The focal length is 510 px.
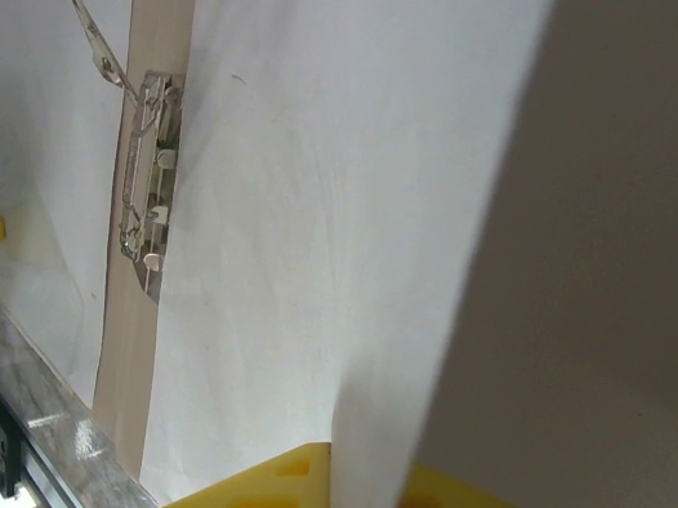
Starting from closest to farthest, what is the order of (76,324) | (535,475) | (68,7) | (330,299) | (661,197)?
1. (661,197)
2. (535,475)
3. (330,299)
4. (68,7)
5. (76,324)

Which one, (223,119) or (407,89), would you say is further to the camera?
(223,119)

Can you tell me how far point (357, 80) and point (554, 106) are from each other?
5.8 cm

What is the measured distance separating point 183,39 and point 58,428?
0.906 feet

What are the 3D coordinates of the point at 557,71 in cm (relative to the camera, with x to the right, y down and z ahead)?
(5.0, -4.2, 11.7)

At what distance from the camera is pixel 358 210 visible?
0.155m

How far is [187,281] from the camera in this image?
21.9cm

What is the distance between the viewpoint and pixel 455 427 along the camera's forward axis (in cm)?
14.0

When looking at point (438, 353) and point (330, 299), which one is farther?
point (330, 299)

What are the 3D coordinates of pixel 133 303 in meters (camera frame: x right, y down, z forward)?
(-0.104, 0.025, 0.251)

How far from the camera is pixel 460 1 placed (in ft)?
0.428

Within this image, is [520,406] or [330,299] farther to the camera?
[330,299]

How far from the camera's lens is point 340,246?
16.1 cm

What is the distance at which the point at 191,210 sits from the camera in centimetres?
21.2

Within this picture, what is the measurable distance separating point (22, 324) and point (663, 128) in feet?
1.309

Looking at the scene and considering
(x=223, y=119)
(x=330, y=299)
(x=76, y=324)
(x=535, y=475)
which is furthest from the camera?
(x=76, y=324)

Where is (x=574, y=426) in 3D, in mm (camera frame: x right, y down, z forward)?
(57, 42, 120)

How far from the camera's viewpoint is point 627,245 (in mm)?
111

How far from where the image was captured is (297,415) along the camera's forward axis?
0.182m

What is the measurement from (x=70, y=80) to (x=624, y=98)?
27.4cm

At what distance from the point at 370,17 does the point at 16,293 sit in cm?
34.0

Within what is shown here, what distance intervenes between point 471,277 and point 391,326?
0.030 m

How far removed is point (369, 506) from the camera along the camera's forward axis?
6.9cm
